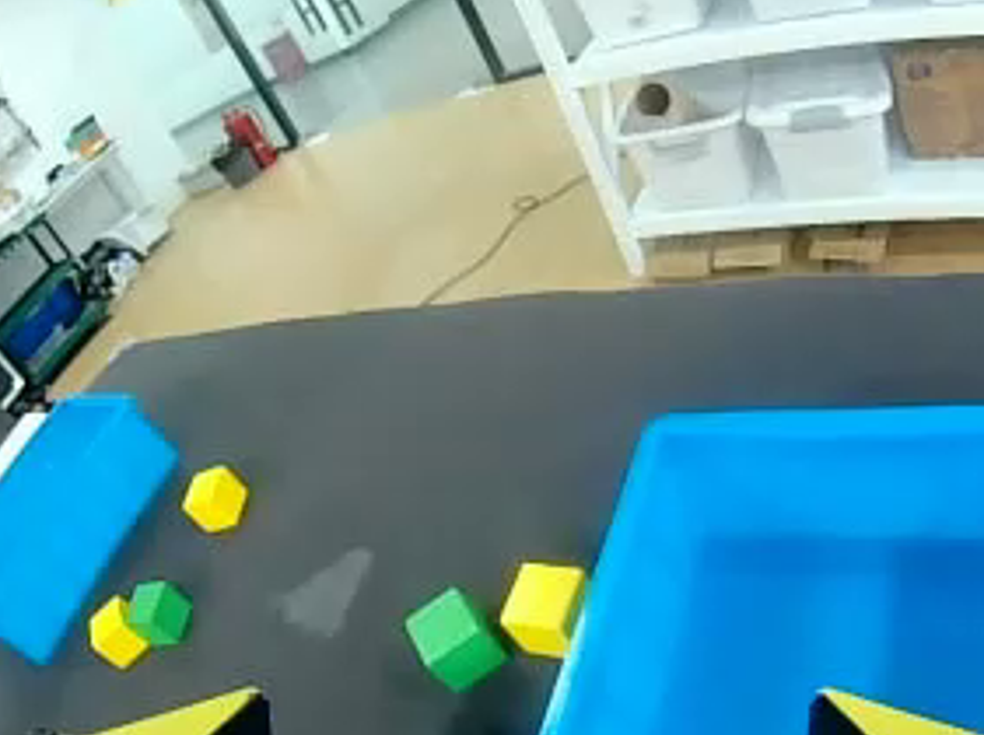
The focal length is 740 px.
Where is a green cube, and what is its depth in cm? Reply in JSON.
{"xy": [453, 635], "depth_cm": 31.6}
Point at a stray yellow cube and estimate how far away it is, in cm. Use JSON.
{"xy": [218, 495], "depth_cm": 46.9}
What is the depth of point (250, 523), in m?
0.481
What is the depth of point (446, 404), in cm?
48.3
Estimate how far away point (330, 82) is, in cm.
364.1
